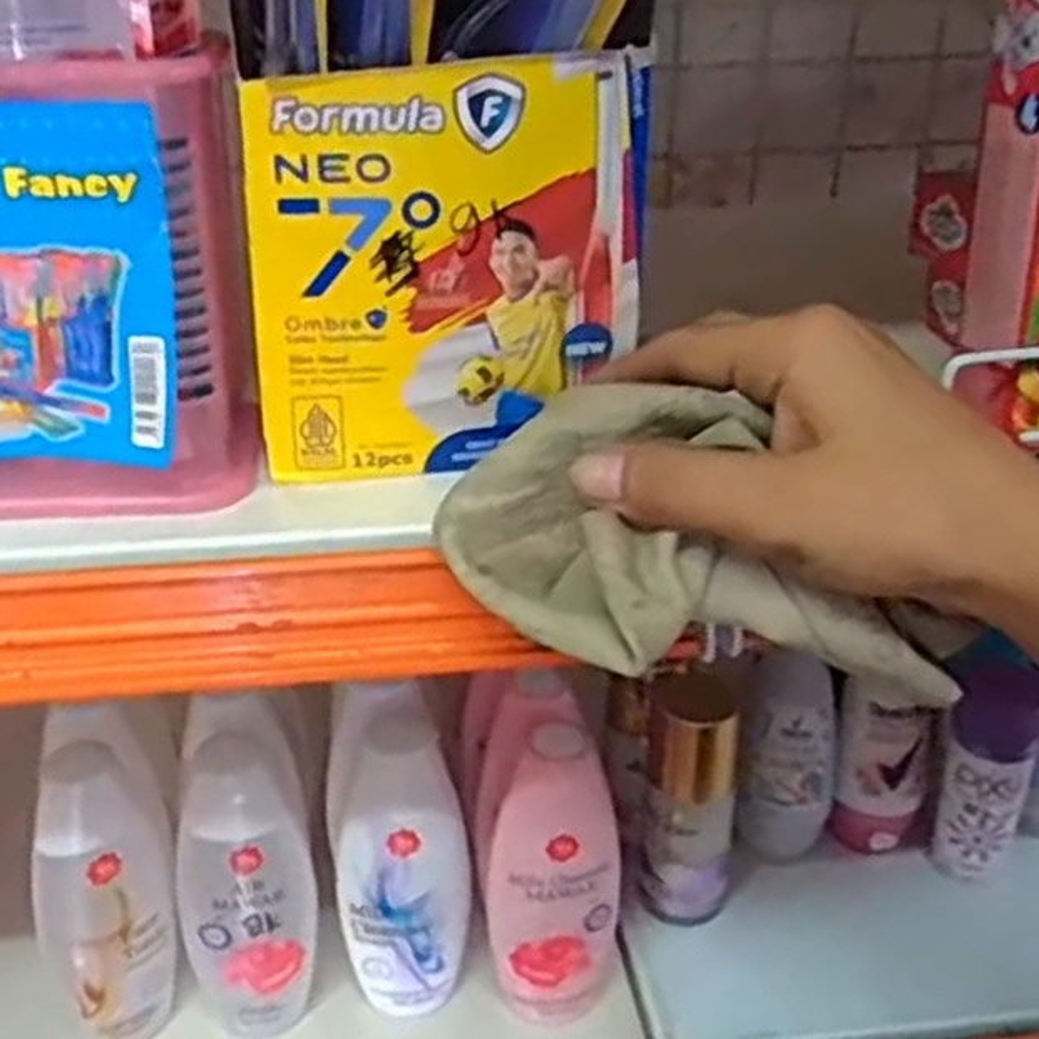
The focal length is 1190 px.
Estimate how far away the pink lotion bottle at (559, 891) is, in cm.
46.0
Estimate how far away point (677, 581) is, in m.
0.278
